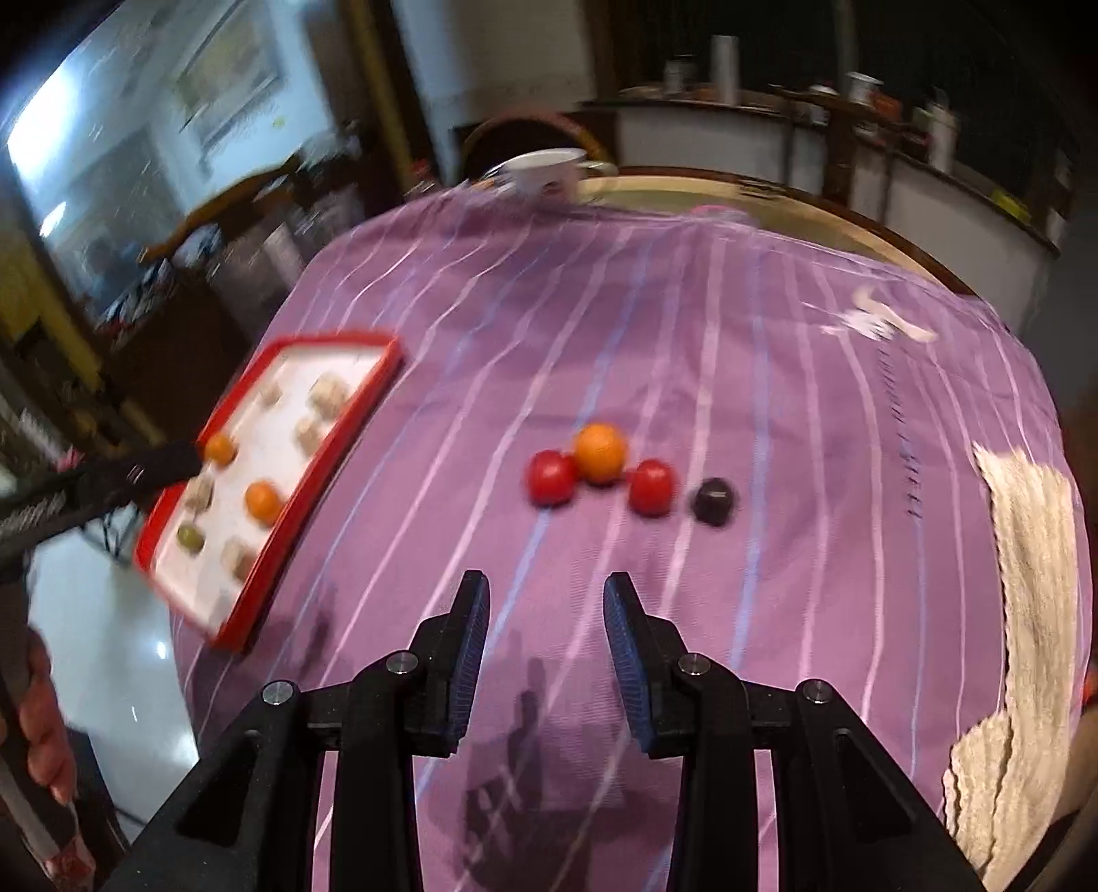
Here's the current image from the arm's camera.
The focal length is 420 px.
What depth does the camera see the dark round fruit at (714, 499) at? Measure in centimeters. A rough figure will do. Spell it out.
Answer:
Twenty-two centimetres
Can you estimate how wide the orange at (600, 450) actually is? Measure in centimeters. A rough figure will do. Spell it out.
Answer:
Three centimetres
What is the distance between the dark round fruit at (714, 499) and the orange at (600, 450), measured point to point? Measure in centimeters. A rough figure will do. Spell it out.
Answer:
Seven centimetres
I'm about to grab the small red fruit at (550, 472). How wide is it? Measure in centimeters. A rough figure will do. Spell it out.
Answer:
Three centimetres
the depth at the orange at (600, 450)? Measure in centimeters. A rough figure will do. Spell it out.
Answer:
Twenty-four centimetres
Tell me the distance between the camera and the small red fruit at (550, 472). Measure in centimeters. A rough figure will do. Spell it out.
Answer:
Twenty-four centimetres
